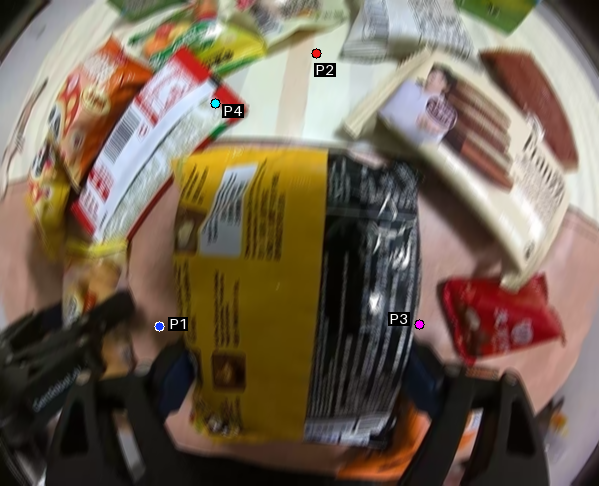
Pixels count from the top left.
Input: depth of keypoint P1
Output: Approximately 121 mm.
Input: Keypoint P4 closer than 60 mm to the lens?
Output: Nope.
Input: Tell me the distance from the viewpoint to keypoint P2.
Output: Approximately 95 mm.
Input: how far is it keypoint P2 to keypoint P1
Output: Approximately 183 mm.
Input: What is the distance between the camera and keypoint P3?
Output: Approximately 102 mm.
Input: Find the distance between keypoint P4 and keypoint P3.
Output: Approximately 153 mm.
